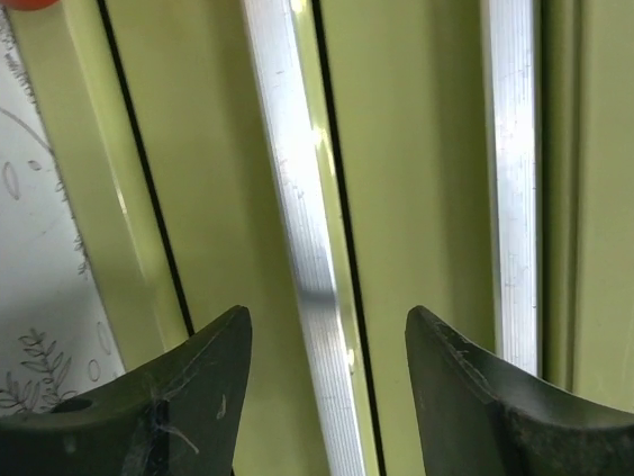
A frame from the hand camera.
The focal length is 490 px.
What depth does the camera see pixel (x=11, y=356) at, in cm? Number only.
11.4
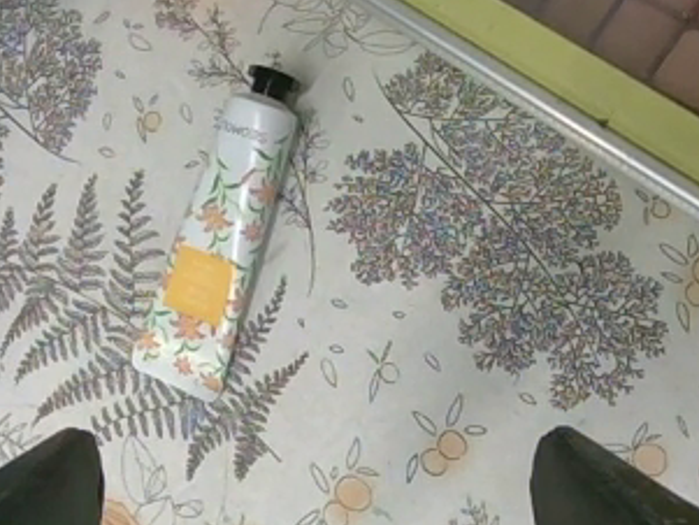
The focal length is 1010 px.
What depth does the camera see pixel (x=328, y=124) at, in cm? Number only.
35.5
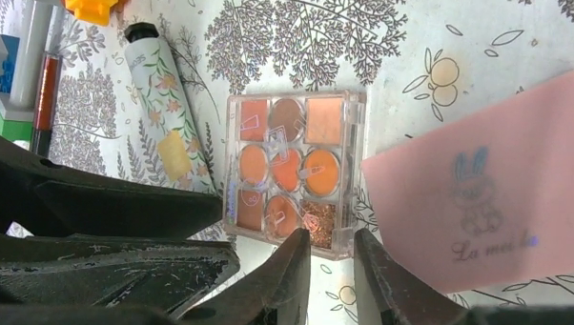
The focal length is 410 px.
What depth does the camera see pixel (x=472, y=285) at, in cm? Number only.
12.0
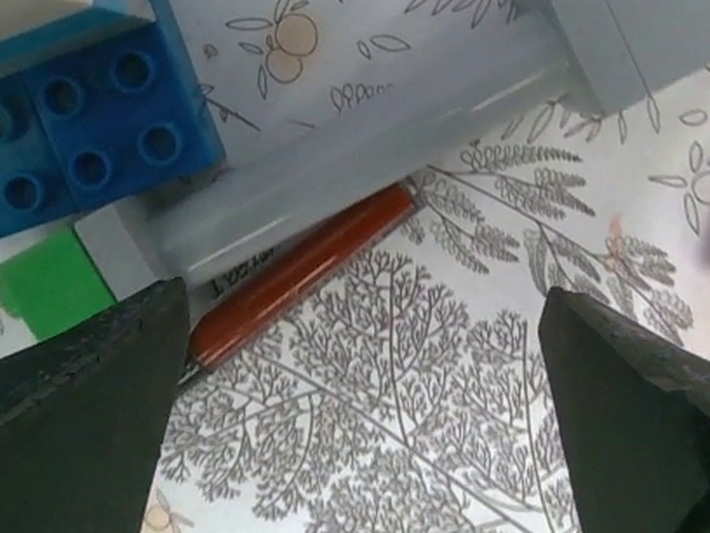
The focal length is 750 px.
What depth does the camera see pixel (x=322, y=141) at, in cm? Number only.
15.8
